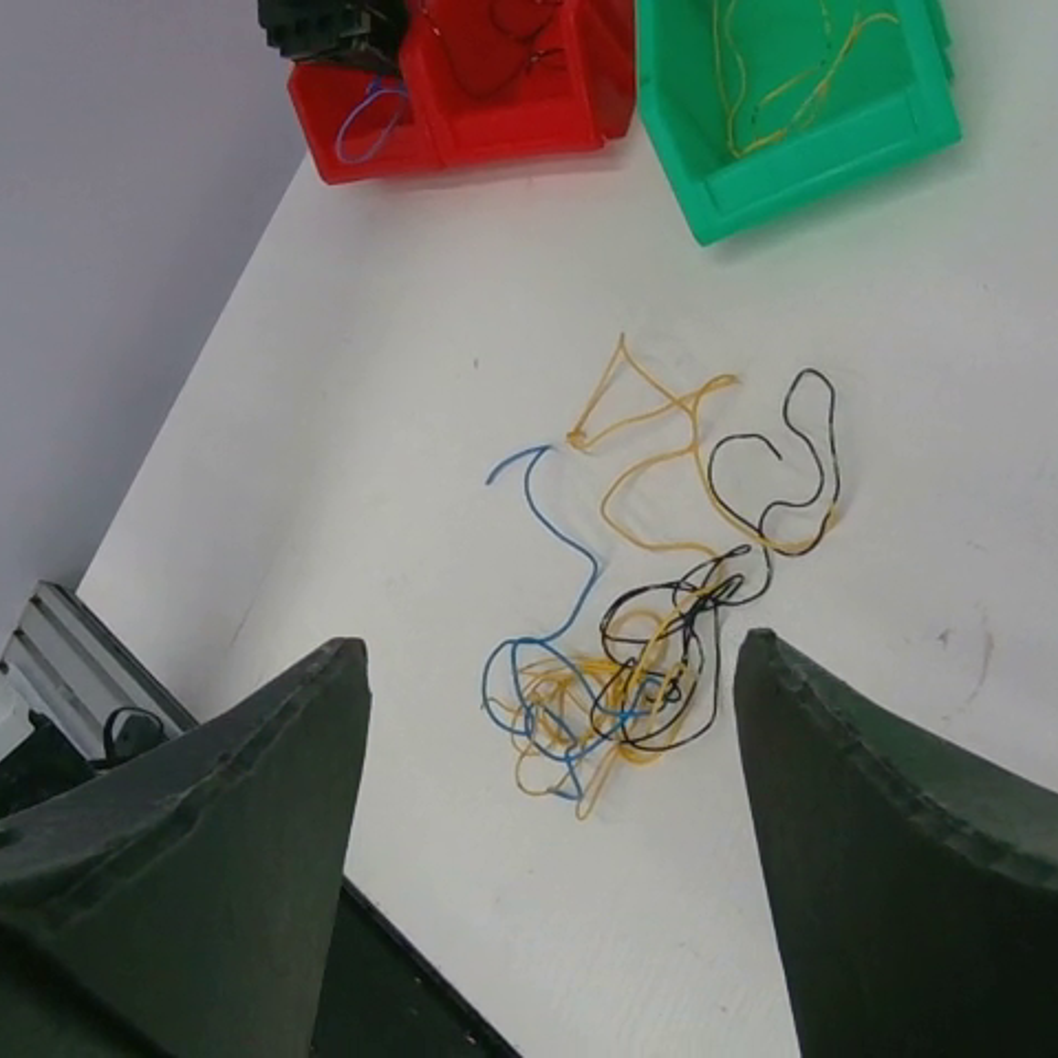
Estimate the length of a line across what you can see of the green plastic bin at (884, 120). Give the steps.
True size ≈ 12.9 cm
Edges: (644, 122), (957, 122)
Apparent size = 957 − 644 = 313 px
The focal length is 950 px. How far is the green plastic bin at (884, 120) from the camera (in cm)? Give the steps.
Depth = focal length × true size / apparent size = 950 × 12.9 / 313 = 39.2 cm
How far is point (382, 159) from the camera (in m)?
0.61
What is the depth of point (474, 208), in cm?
59.7
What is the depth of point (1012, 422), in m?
0.36
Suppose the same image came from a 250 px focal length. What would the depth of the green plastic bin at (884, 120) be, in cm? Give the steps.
Depth = focal length × true size / apparent size = 250 × 12.9 / 313 = 10.3 cm
